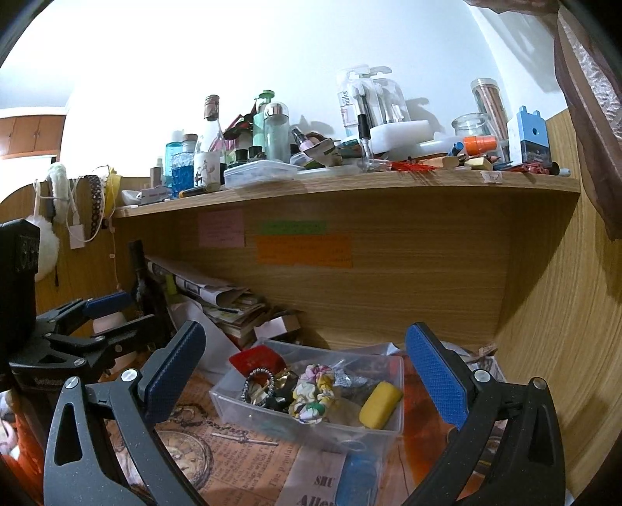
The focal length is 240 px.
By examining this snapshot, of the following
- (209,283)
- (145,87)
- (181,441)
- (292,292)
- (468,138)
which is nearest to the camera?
(468,138)

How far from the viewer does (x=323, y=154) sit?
204 mm

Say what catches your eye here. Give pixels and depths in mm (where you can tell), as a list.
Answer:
- wooden wall [564,331]
- clear plastic box [249,409]
- floral scrunchie [313,393]: 263 mm
- yellow sponge [380,405]: 244 mm

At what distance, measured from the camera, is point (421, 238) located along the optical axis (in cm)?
39.1

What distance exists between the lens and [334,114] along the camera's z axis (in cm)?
41.2

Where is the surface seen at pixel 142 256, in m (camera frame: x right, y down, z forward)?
(-0.307, -0.004, 0.379)

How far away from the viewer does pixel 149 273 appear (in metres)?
0.393

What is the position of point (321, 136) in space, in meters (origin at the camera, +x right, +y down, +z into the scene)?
(0.027, -0.201, 0.362)

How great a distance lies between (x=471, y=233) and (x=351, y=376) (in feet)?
1.057

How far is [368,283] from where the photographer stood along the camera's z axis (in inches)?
17.51

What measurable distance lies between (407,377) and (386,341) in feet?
0.295

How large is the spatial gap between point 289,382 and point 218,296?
219 mm

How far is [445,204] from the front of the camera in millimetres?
360

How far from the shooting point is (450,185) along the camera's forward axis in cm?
17.7

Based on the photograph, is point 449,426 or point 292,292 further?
point 292,292

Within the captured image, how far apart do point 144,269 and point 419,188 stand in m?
0.458

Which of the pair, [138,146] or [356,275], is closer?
[356,275]

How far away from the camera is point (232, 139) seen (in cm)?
42.4
